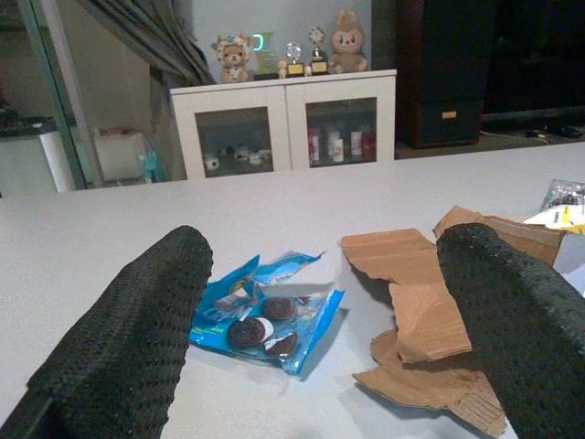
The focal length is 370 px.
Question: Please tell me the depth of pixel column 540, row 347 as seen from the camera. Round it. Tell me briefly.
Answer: Pixel column 540, row 347 appears at a camera distance of 6 centimetres.

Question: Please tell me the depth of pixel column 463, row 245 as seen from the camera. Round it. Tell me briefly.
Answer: Pixel column 463, row 245 appears at a camera distance of 9 centimetres.

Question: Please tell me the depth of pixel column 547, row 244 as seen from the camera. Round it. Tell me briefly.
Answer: Pixel column 547, row 244 appears at a camera distance of 27 centimetres.

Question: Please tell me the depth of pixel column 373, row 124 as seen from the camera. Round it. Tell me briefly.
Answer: Pixel column 373, row 124 appears at a camera distance of 126 centimetres.

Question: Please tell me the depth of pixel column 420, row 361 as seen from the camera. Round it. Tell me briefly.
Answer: Pixel column 420, row 361 appears at a camera distance of 23 centimetres.

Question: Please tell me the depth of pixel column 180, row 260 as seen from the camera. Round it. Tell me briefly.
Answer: Pixel column 180, row 260 appears at a camera distance of 8 centimetres.

